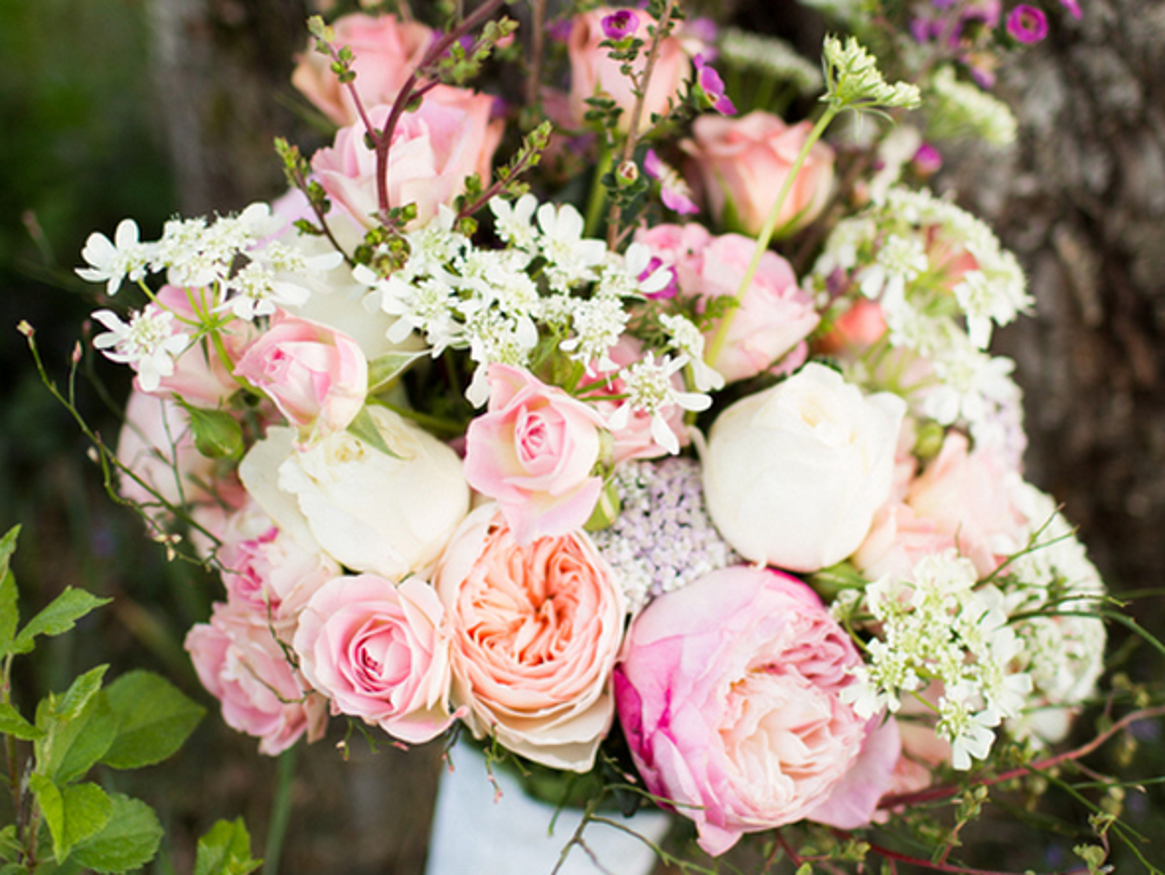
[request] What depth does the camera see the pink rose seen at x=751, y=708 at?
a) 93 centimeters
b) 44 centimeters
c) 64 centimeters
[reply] b
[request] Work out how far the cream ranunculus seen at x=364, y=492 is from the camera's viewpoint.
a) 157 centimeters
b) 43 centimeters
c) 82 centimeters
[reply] b
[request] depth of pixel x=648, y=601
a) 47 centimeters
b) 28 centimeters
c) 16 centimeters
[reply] a
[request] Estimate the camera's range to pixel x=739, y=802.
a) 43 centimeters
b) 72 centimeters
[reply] a
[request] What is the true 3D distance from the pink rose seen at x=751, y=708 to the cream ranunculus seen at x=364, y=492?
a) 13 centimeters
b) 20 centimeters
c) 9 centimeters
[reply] a
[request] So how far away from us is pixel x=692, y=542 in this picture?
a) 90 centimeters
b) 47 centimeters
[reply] b
